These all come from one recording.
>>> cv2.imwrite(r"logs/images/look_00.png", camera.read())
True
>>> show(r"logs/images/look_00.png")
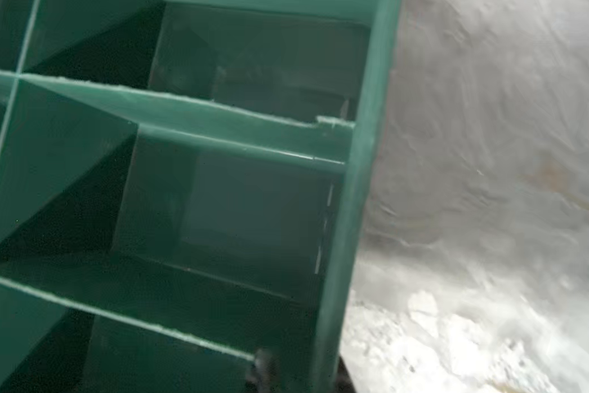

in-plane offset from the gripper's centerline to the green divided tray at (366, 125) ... 16 mm right and 57 mm up
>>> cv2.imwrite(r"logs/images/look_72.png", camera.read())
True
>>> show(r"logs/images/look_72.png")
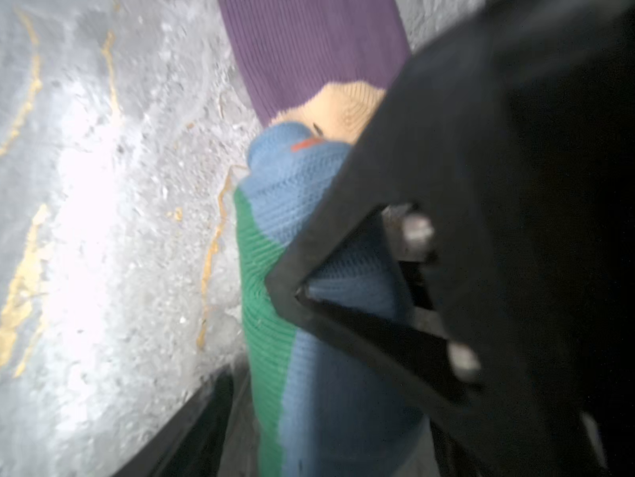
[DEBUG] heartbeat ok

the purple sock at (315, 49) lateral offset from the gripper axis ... 4 mm left
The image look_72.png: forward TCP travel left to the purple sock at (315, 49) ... 86 mm
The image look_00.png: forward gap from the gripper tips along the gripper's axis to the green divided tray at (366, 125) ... 14 mm
